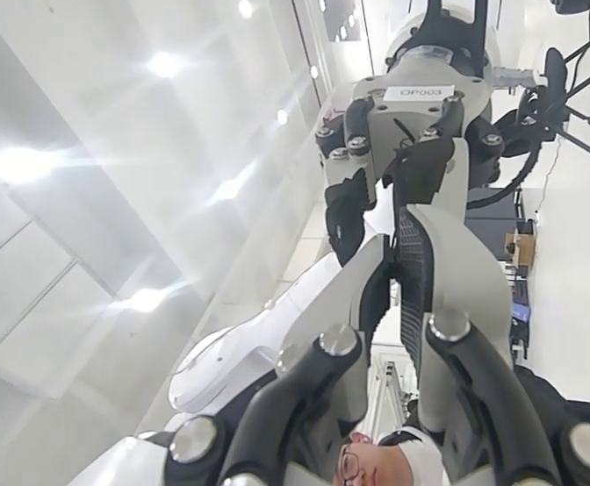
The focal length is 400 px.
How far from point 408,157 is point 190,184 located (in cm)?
476.3

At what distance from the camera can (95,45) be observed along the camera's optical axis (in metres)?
3.94

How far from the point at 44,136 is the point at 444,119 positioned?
4.24 metres

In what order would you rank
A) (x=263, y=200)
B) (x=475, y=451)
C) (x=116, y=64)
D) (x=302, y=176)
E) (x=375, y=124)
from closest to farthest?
1. (x=475, y=451)
2. (x=375, y=124)
3. (x=116, y=64)
4. (x=263, y=200)
5. (x=302, y=176)

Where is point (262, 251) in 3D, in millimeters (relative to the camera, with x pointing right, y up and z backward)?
(-366, -101, -5607)

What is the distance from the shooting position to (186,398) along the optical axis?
21.09 inches

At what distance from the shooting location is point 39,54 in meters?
3.63

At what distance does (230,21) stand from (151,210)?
2.54 m

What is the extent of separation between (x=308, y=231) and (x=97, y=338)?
324.0cm

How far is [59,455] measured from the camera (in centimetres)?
388.4

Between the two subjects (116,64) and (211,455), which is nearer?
(211,455)

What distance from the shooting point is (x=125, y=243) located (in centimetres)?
438.3

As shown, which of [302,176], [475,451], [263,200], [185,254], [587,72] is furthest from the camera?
[302,176]

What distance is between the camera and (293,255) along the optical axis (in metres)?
6.15

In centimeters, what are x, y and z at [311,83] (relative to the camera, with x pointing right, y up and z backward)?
(31.6, 256.4, -630.7)

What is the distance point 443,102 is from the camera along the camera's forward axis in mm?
171

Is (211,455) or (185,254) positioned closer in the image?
(211,455)

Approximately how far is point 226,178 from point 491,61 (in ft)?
16.48

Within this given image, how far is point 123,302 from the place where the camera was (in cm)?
425.4

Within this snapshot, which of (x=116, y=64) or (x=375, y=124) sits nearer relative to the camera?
(x=375, y=124)

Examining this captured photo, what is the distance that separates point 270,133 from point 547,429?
18.984ft

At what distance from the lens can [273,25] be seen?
5.59 metres

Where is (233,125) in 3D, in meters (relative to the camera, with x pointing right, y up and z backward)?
(-0.694, 1.469, -5.153)
